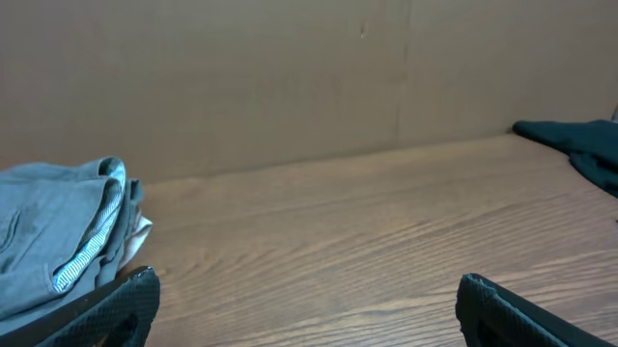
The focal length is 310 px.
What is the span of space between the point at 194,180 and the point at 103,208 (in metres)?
0.237

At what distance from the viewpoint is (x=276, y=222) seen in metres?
0.478

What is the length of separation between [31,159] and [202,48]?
1.143 ft

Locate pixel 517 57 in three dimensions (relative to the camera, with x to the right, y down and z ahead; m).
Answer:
(0.466, -0.264, 0.698)

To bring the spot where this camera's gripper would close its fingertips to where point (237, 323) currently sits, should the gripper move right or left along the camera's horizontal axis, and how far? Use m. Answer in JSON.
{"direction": "left", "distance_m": 0.074}

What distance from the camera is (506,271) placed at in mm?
376

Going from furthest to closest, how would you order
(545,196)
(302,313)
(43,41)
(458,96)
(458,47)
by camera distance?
(458,96) > (458,47) > (545,196) > (43,41) > (302,313)

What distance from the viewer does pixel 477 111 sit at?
2.414 ft

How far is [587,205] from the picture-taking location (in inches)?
19.34

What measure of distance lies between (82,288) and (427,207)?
45.3 cm

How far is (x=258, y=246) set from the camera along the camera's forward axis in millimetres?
429

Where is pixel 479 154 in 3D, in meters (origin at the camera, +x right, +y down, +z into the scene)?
(0.364, -0.042, 0.669)

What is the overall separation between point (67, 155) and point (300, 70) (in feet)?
1.435

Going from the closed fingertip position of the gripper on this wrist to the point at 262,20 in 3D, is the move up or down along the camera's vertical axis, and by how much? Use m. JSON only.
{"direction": "up", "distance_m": 0.291}

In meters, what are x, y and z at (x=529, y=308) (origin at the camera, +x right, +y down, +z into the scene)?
(0.049, 0.030, 0.069)

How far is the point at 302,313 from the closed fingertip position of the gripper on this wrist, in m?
0.262

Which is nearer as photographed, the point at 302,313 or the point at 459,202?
the point at 302,313

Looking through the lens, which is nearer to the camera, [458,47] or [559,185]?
[559,185]

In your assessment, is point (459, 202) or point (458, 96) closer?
point (459, 202)

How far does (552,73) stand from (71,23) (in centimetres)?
97.7

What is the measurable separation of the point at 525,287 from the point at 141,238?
0.495 meters

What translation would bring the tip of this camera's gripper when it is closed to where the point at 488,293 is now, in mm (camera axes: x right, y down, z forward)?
(47, -3, -15)

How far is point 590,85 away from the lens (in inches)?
31.19

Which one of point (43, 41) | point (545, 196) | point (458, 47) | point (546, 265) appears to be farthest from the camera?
point (458, 47)

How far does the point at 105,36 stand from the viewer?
0.474 m

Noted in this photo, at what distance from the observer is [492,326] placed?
0.078 meters

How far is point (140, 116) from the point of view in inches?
21.31
